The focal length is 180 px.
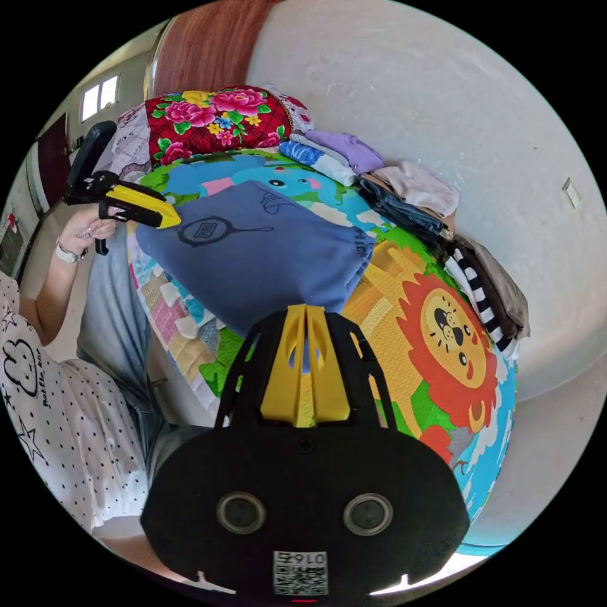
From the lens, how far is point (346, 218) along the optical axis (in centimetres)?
42.3

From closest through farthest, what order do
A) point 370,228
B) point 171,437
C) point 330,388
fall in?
point 330,388 → point 171,437 → point 370,228

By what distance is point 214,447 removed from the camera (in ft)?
0.137

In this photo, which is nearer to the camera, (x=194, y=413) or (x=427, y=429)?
(x=427, y=429)

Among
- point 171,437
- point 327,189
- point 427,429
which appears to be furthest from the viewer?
point 327,189

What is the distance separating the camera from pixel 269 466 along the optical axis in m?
0.039

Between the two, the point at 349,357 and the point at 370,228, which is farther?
the point at 370,228

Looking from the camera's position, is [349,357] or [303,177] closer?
[349,357]

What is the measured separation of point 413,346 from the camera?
0.263 metres

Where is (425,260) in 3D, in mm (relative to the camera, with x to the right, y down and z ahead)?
(342, -138, 424)

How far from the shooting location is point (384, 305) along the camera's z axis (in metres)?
0.292

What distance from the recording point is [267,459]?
40 millimetres

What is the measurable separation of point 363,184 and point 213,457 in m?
0.680

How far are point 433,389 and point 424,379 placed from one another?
2.6 cm

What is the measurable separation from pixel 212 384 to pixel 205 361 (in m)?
0.041

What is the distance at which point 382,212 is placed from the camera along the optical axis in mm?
488

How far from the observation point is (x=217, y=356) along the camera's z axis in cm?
19.3

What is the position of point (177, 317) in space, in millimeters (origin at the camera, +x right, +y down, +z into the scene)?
(-188, 12, 228)

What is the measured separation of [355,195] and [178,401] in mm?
1050

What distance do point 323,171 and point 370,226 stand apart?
0.322 meters

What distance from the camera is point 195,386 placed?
21.1 cm

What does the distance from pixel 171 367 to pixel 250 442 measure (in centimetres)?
84.8

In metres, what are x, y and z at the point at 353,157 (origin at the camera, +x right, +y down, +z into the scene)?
(0.182, -0.555, 0.495)
